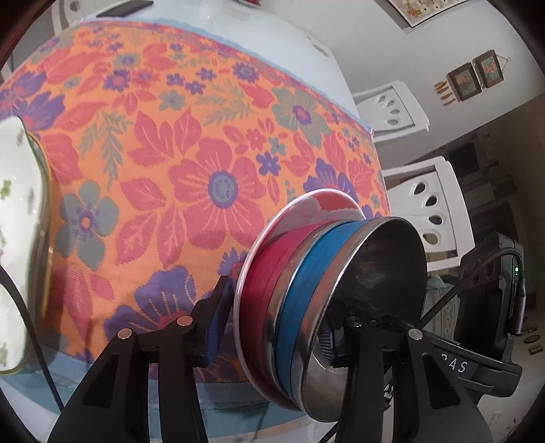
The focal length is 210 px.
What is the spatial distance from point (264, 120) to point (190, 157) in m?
0.122

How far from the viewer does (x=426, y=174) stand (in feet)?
1.785

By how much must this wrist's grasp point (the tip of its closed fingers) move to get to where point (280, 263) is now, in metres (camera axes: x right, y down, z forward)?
(0.005, -0.017, -0.027)

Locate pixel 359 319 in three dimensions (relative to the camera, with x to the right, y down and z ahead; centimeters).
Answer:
(3.9, 4.0, 7.8)

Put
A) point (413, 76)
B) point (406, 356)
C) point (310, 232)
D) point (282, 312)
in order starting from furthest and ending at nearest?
point (413, 76), point (310, 232), point (282, 312), point (406, 356)

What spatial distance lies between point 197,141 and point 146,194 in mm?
75

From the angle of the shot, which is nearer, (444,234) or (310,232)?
(310,232)

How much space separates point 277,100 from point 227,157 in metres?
0.157

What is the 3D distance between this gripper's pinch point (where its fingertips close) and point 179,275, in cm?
7.1

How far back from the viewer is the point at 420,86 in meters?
0.742

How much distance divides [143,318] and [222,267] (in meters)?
0.078

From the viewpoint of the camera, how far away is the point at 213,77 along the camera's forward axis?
0.735 ft

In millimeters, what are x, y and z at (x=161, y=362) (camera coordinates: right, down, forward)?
(-37, 46, 53)

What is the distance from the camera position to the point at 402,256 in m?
0.120

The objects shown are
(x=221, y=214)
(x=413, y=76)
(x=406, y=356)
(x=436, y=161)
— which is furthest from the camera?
(x=413, y=76)

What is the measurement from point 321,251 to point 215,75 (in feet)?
0.913

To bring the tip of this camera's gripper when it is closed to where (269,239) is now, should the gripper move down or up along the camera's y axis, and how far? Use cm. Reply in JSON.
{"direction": "up", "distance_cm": 2.8}

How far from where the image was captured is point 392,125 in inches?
24.96

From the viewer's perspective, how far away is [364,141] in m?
0.405

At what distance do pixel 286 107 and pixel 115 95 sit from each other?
243mm

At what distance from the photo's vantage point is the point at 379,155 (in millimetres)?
1325

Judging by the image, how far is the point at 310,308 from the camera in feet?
0.243

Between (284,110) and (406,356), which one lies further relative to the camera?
(284,110)

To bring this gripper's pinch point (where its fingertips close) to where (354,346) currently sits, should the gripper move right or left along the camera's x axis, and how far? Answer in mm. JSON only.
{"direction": "right", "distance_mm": 33}

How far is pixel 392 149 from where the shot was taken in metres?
1.251

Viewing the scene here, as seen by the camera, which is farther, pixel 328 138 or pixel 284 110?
pixel 328 138

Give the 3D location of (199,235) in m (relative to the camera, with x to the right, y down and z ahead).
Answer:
(-0.058, 0.006, 0.165)
